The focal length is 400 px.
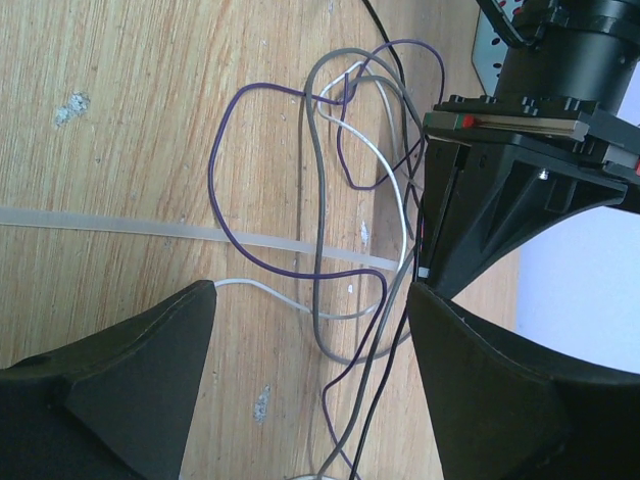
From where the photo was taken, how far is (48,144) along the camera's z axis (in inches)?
4.44

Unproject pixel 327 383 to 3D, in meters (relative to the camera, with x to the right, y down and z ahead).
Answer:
(0.004, 0.080, 0.223)

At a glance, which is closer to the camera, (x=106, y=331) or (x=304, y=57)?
(x=106, y=331)

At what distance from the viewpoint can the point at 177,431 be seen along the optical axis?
109mm

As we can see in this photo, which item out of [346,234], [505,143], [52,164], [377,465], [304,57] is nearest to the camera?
[52,164]

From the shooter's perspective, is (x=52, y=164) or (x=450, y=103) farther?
(x=450, y=103)

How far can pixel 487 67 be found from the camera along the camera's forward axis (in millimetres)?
391

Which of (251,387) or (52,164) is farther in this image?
(251,387)

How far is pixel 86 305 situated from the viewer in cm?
12.2

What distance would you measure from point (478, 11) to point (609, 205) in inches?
10.67

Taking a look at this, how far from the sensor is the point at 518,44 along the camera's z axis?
0.190 m

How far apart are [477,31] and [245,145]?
13.41 inches

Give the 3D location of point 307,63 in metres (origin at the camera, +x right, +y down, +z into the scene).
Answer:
(-0.006, -0.088, 0.200)

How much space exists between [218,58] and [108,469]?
141 millimetres

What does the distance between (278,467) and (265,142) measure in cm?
15.5

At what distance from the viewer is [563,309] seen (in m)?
0.601

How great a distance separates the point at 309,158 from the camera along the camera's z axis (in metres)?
0.203

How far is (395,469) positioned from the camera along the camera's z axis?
29.5 cm

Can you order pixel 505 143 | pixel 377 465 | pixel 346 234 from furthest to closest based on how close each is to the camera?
pixel 377 465 → pixel 346 234 → pixel 505 143

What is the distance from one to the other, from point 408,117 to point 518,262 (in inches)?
15.40

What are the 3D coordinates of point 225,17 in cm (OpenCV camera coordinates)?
(-3.8, -8.8, 15.8)

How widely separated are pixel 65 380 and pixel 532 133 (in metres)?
0.179

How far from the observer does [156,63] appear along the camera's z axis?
13.7cm
